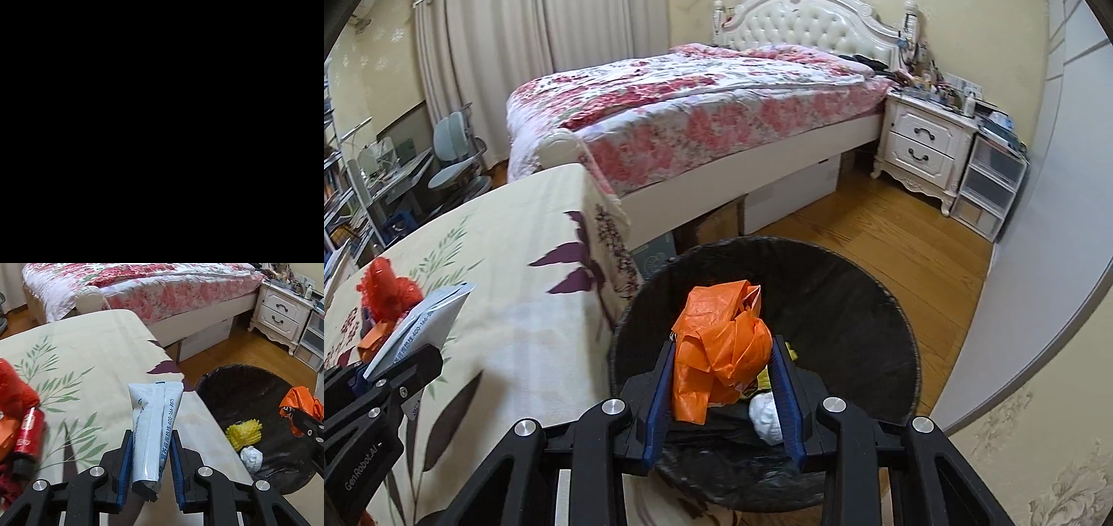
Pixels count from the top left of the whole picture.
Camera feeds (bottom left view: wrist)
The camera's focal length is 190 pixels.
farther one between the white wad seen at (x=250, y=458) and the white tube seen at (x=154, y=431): The white wad.
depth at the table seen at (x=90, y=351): 26.2 cm.
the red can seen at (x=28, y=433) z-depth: 13.9 cm.
